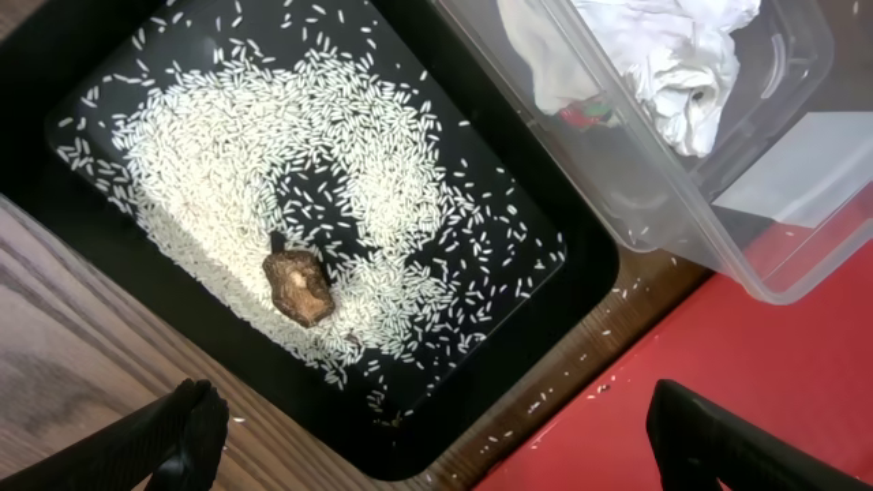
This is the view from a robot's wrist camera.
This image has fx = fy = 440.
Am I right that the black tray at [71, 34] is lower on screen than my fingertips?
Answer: no
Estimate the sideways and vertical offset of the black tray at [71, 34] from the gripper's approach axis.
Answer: 6.1in left and 2.8in up
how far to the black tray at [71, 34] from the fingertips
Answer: about 8.5in
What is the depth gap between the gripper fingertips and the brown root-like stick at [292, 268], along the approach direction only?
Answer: about 5.0in
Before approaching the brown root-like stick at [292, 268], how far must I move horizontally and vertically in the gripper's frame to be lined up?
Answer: 2.9in left and 1.4in down
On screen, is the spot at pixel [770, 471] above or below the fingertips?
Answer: below
